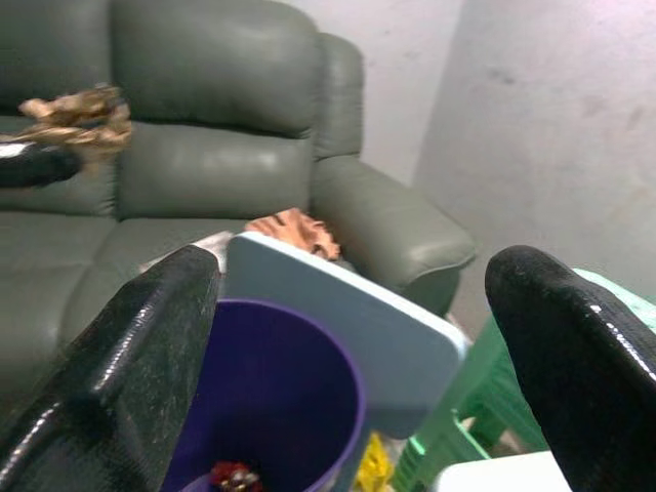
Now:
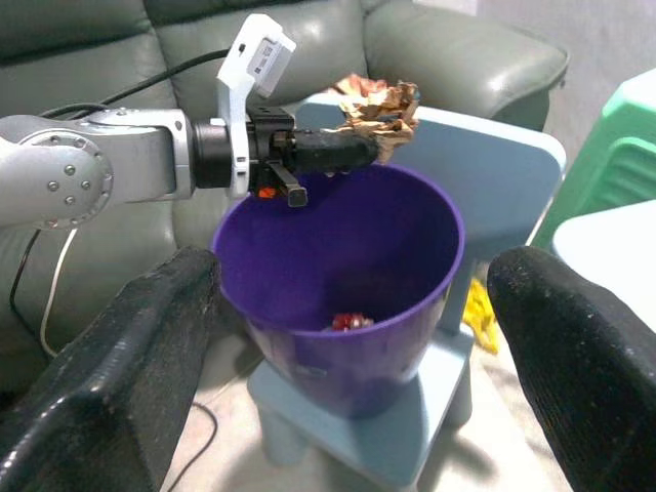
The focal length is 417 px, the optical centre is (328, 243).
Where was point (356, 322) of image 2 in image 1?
[238, 474]
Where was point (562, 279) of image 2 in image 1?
on the gripper
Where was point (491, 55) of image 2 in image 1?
[416, 227]
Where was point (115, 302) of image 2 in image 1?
on the gripper
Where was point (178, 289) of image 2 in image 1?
on the gripper
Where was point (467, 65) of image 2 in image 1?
[396, 230]
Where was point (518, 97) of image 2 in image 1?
[434, 270]
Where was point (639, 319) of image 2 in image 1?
out of view
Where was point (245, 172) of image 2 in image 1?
hidden
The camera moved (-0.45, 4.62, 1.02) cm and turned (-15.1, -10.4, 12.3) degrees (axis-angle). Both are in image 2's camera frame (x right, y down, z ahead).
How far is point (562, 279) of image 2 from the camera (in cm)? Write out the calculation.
Match in image 1: it moves with the camera, so can't triangulate
Estimated depth ~ 7.7 cm
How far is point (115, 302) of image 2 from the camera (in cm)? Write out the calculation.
Match in image 1: it moves with the camera, so can't triangulate
Estimated depth ~ 7.2 cm
